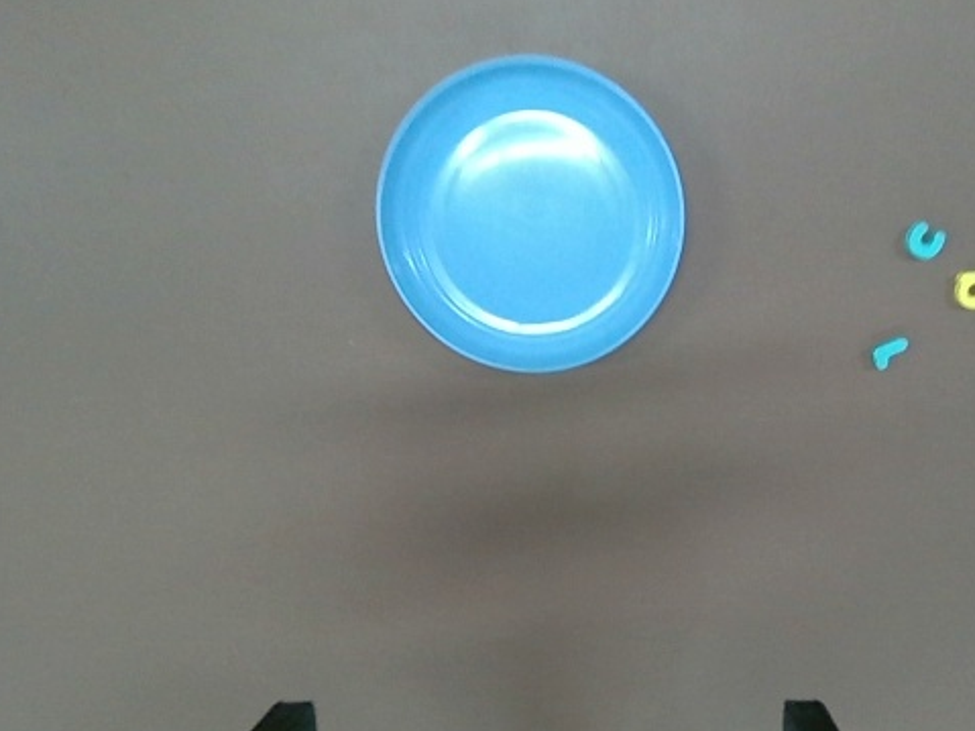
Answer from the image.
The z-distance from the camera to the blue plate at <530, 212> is 52.3 cm.
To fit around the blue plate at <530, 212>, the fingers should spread 19.7 cm.
